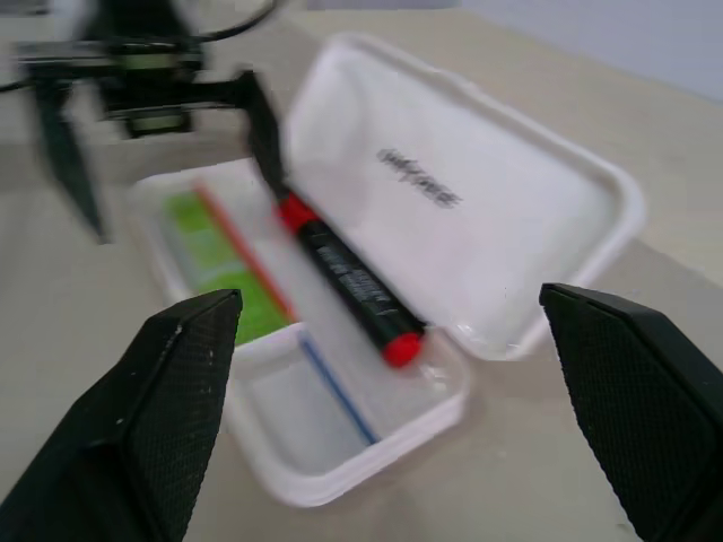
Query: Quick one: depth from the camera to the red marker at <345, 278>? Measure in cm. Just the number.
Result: 21.2
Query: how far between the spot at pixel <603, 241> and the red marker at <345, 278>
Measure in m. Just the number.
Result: 0.109
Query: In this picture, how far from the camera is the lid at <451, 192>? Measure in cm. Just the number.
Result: 20.5
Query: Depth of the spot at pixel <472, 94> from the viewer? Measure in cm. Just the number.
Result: 20.6
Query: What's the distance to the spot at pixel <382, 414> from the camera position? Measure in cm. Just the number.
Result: 17.7
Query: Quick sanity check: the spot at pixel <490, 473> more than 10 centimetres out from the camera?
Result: yes
